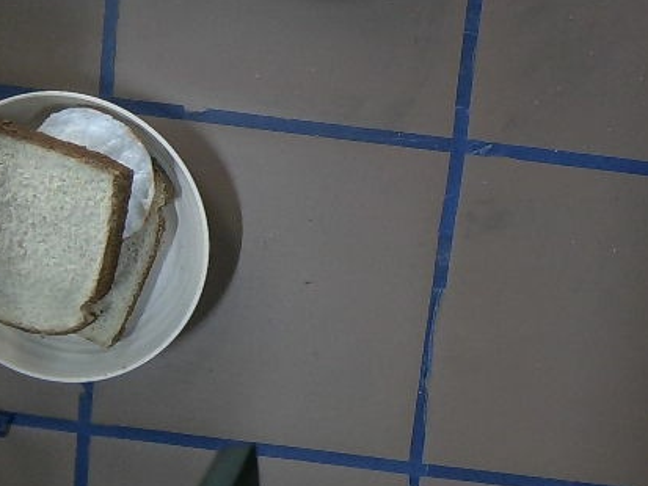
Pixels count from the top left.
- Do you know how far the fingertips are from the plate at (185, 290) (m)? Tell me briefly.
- My estimate: 0.380 metres.
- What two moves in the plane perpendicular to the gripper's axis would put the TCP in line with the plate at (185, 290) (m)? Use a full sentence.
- It's 0.174 metres left and 0.045 metres down in the gripper's frame.
